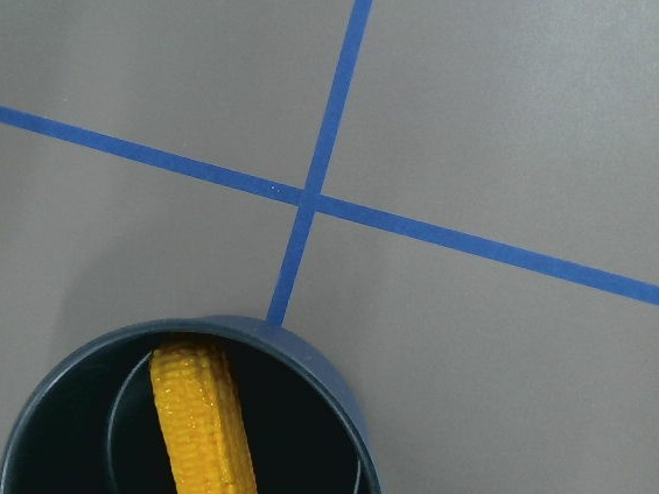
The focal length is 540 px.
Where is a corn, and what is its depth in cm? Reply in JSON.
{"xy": [196, 399], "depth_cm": 27.6}
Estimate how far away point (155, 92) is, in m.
0.324
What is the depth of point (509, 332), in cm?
29.5
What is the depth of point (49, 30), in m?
0.333
